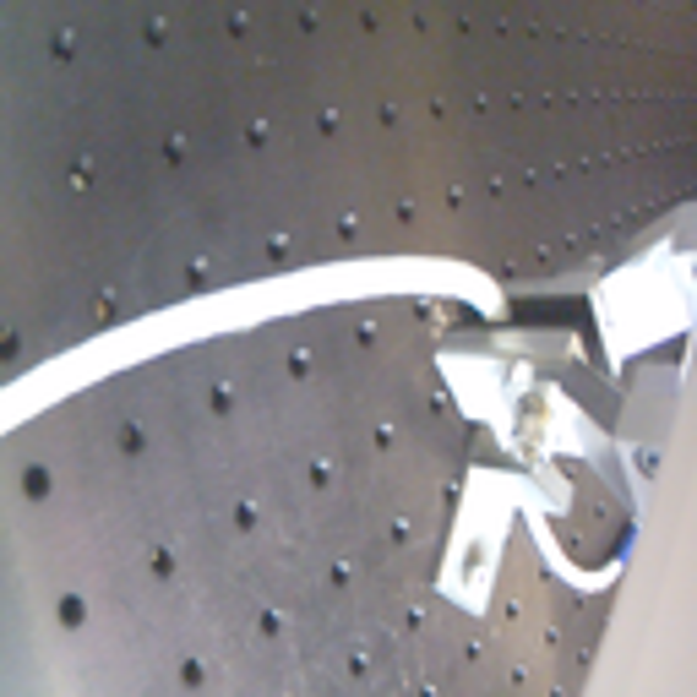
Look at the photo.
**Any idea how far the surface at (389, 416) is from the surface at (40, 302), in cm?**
11.7

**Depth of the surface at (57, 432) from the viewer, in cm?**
13.6

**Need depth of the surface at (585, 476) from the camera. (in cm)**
27.7

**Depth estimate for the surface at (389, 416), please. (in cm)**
20.0

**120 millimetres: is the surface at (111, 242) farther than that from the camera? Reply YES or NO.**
YES

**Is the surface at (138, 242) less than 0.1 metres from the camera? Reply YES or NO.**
NO

